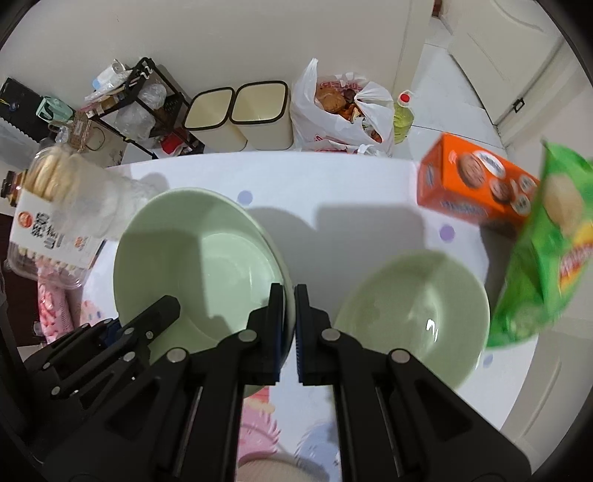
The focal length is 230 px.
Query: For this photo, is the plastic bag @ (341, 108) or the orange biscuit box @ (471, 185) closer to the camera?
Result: orange biscuit box
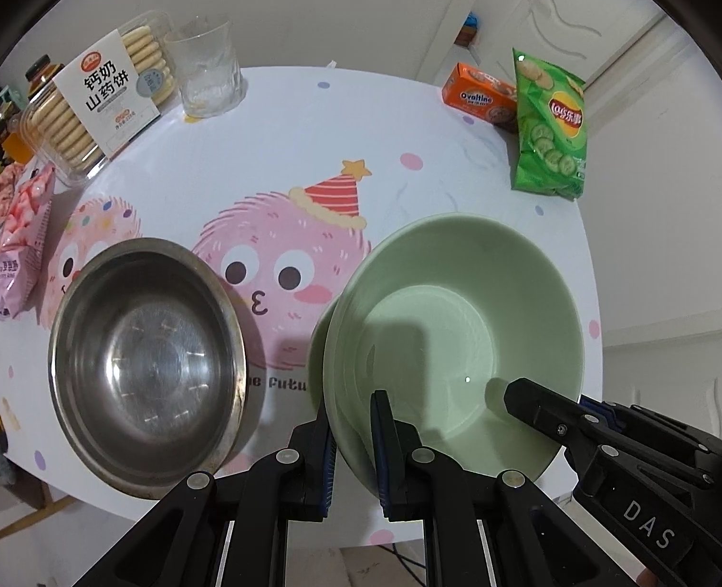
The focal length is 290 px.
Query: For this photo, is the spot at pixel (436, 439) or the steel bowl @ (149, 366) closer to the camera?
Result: spot at pixel (436, 439)
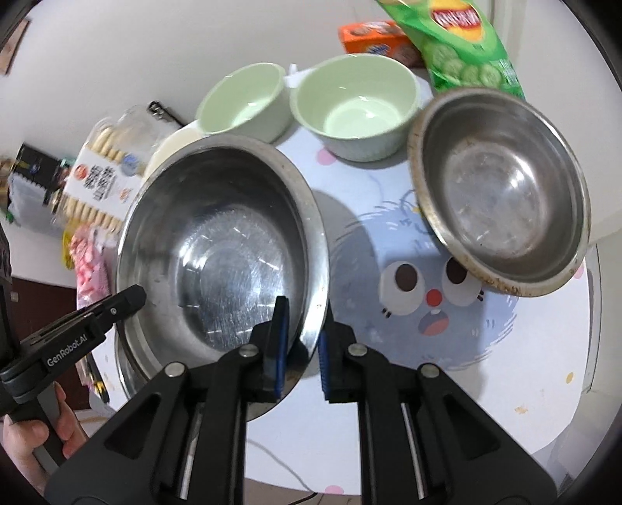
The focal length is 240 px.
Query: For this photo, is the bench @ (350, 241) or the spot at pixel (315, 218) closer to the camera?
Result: spot at pixel (315, 218)
